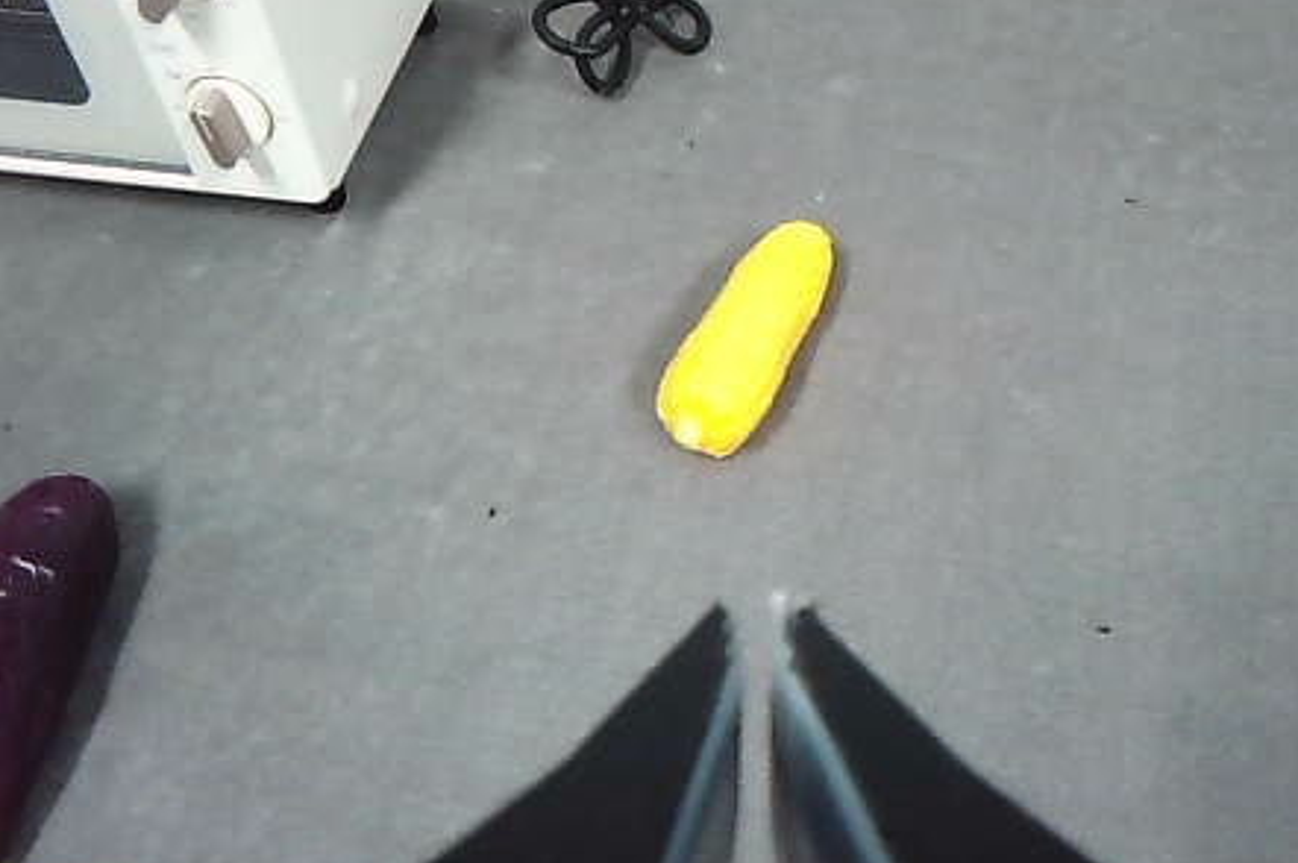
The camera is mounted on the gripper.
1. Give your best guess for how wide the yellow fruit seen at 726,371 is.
The yellow fruit seen at 726,371: about 4.0 centimeters.
